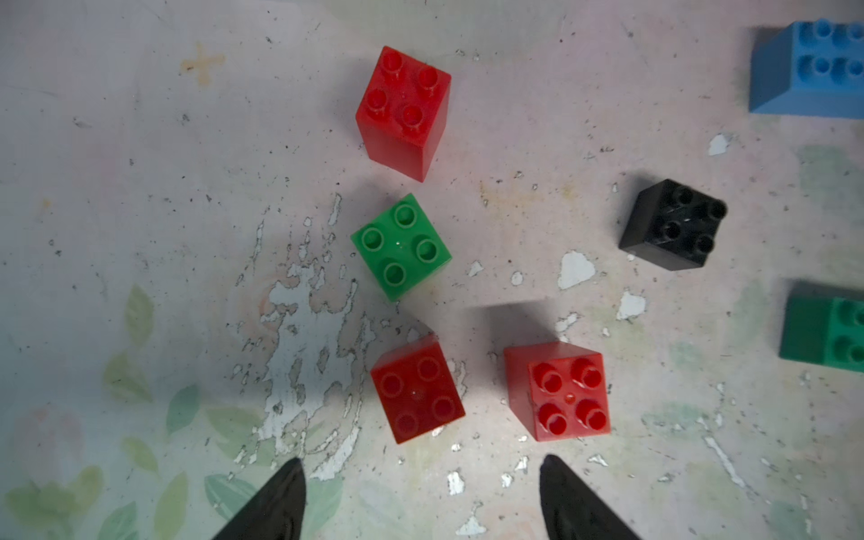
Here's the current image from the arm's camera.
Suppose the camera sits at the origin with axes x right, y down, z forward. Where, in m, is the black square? (0.121, -0.031, 0.144)
